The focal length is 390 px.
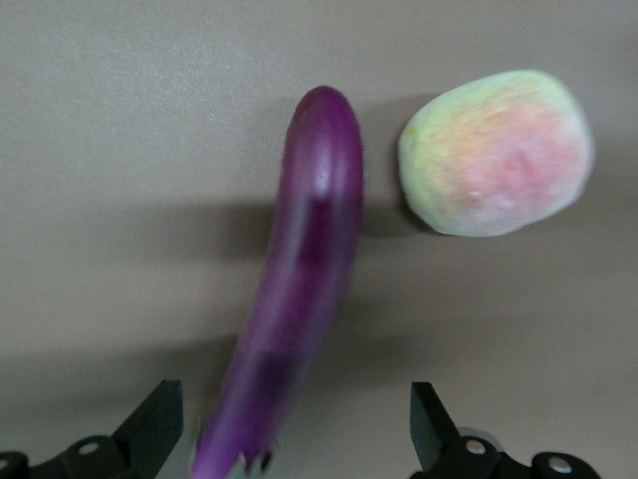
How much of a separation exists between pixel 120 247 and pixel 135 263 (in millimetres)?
10

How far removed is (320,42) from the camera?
18.3 centimetres

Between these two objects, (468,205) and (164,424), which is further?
(468,205)

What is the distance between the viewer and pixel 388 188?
205 mm

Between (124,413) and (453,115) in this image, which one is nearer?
(453,115)

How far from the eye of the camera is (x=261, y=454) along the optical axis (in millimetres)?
197

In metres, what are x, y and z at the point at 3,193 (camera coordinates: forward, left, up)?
(0.170, 0.142, 0.023)

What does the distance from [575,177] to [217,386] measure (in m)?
0.20

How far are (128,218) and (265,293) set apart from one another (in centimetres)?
7.5

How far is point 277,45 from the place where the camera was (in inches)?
7.05

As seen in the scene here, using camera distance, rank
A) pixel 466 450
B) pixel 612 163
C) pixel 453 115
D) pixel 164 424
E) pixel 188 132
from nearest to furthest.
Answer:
pixel 466 450 → pixel 164 424 → pixel 453 115 → pixel 188 132 → pixel 612 163

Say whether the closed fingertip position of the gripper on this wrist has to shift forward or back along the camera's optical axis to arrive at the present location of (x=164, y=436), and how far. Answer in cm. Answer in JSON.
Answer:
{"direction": "back", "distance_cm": 3.0}

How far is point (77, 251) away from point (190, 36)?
0.369 ft

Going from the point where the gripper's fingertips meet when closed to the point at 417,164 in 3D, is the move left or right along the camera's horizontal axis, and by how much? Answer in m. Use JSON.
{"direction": "right", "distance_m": 0.052}

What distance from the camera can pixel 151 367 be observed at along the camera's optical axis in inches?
7.94

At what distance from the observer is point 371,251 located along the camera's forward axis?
0.21 m

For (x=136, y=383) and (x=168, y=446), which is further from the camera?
(x=136, y=383)

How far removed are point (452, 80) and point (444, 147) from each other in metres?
0.06

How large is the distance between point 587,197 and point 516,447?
0.17m

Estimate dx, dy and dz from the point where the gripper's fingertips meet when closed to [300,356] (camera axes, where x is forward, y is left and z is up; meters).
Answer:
(0.020, 0.000, 0.008)

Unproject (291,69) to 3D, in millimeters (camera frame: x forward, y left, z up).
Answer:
(183, 15, 83)

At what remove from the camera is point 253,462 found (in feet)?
0.64

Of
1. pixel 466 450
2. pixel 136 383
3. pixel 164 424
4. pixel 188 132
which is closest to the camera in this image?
pixel 466 450

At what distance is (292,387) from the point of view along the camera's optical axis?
190 mm

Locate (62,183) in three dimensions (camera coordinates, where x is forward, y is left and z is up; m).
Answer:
(0.174, 0.118, 0.028)

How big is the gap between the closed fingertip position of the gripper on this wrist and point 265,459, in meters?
0.07

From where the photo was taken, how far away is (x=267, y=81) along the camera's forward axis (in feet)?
0.60
